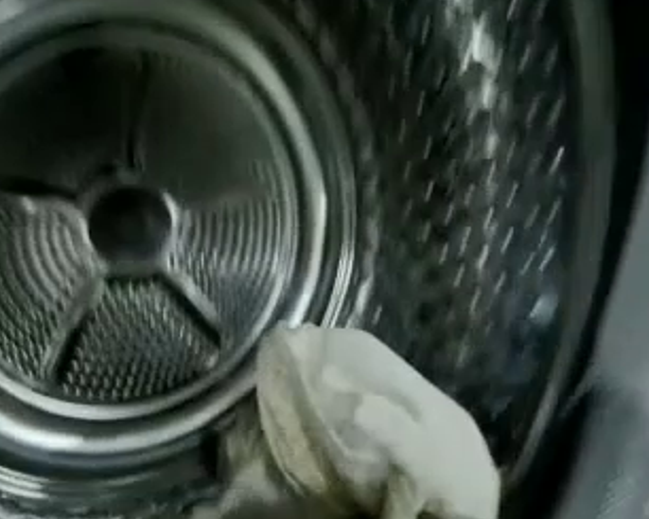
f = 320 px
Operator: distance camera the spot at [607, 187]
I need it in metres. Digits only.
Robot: 0.19
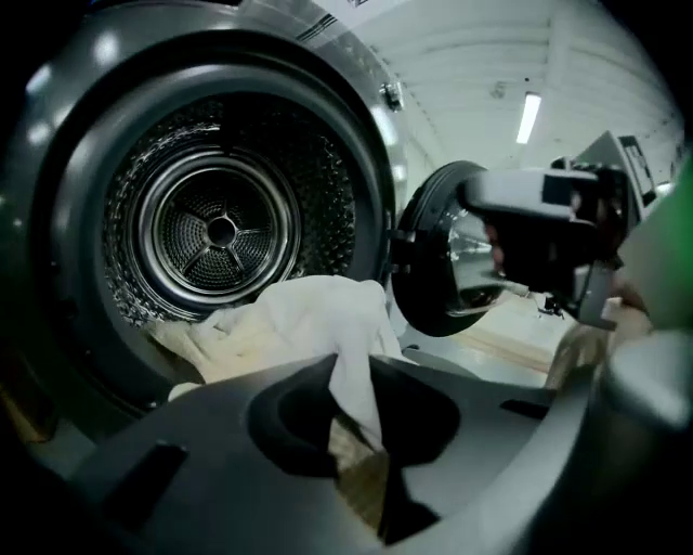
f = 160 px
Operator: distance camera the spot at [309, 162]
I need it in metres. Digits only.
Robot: 0.43
